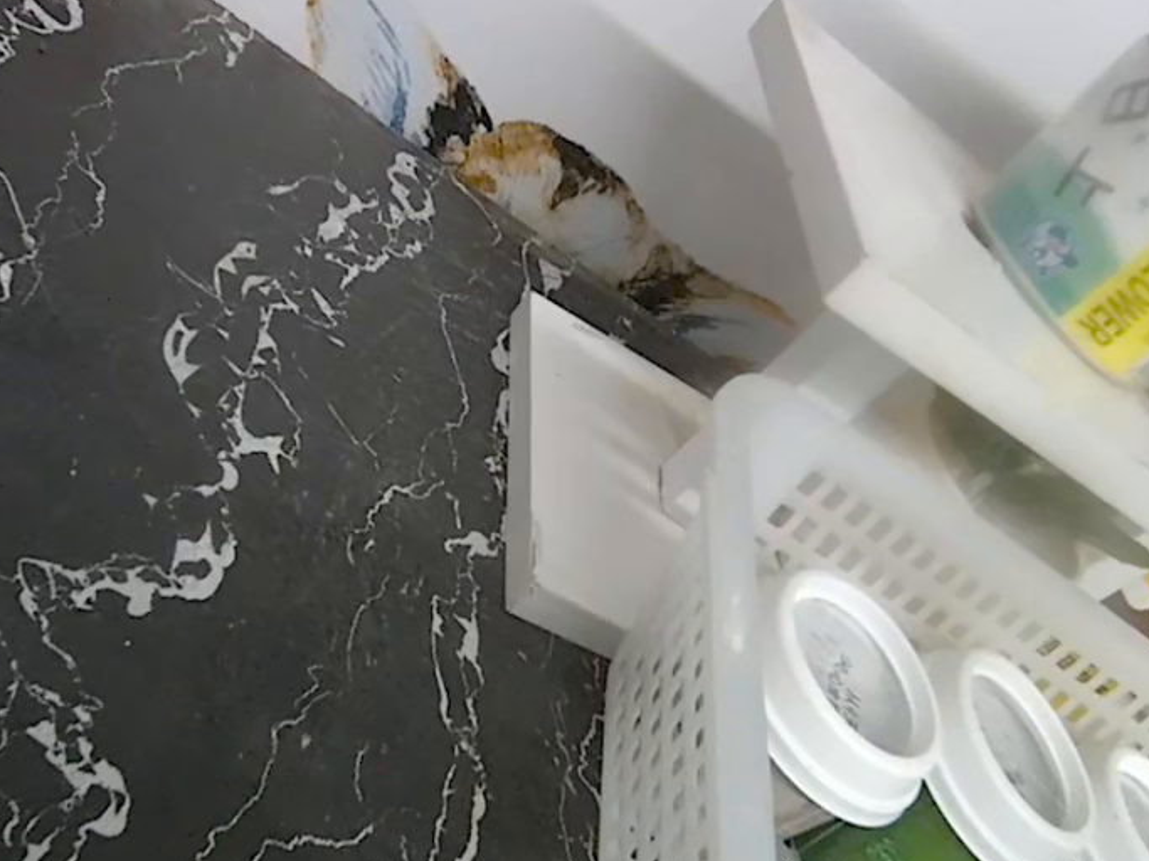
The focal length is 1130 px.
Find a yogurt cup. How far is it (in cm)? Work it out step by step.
Pixel: (847, 685)
Endpoints: (840, 577), (861, 824)
Apparent span = √((861 - 840)² + (824 - 577)²) = 248 px
Physical span ≈ 7.0 cm
Distance from the camera = focal length · physical span / apparent span = 1130 · 7.0 / 248 = 31.9 cm
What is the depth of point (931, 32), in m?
0.488
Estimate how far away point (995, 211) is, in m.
0.363
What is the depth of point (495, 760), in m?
0.340
